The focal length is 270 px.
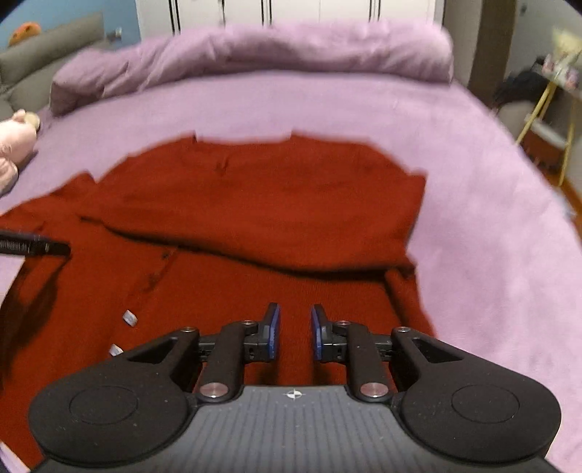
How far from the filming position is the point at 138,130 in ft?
1.58

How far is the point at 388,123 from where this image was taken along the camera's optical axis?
41.9 cm

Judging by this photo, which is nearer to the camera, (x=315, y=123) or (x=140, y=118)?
(x=315, y=123)

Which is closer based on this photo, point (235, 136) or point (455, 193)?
point (455, 193)

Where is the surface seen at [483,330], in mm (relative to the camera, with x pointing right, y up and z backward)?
(149, -67, -169)

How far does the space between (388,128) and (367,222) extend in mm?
247

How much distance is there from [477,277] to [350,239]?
12.6 centimetres

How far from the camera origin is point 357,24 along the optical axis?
0.67 m

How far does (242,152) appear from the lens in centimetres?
35.4

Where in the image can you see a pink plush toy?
(15, 142)

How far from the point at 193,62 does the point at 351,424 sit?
96.5 cm

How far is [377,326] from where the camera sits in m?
0.18

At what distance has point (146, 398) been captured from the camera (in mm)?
48

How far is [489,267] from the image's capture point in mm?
211

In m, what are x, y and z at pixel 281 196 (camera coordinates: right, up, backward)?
(-0.014, 0.052, -0.285)

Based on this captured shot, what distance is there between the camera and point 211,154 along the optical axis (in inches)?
13.88

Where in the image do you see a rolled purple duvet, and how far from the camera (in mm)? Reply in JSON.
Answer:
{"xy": [255, 51], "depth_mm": 654}

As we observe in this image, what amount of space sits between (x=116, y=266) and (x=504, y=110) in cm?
238.5

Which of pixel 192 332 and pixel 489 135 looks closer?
pixel 192 332
